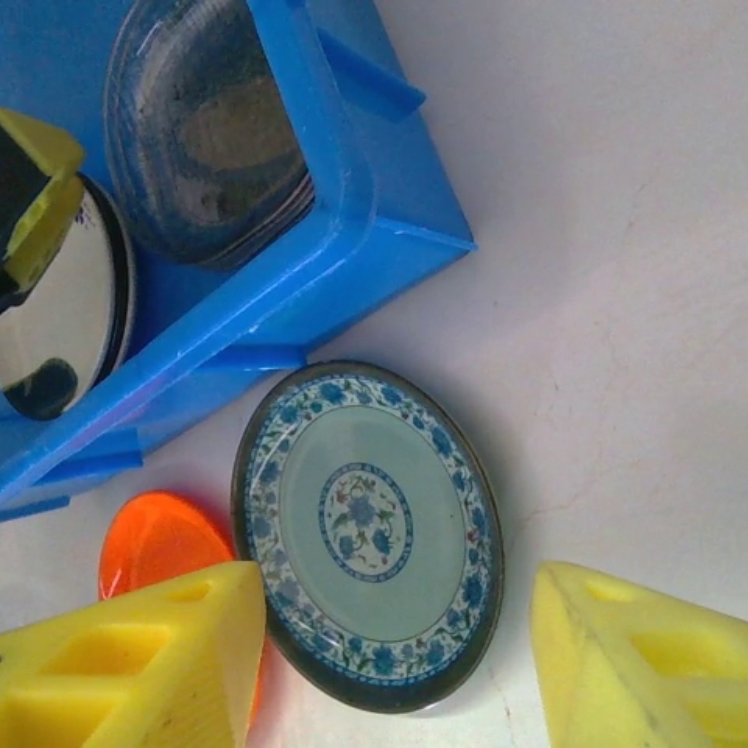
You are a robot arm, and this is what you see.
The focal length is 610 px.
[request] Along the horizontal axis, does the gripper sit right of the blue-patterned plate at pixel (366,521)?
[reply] yep
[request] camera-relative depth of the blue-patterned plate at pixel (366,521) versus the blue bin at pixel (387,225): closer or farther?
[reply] farther
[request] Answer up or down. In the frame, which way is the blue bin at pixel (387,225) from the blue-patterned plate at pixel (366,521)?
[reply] up
